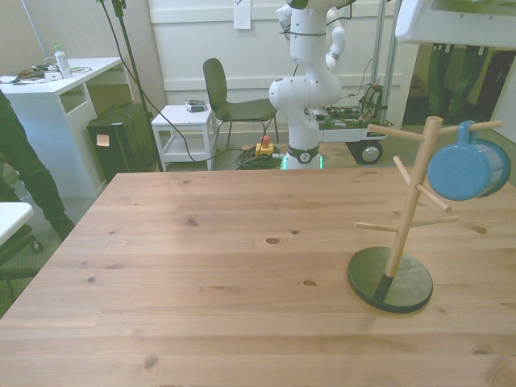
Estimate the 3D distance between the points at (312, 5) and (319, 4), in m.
0.02
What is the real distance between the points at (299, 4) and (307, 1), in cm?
2.1
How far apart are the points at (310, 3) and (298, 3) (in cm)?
3.2
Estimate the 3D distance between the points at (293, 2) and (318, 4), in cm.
6.9
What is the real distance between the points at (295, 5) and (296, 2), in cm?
1.0
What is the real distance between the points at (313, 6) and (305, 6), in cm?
2.4
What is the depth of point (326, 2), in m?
0.82
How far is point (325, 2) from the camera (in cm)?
82.1
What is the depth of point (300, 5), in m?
0.82
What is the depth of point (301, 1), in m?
0.80
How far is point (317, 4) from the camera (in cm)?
82.4
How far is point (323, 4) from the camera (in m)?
0.83
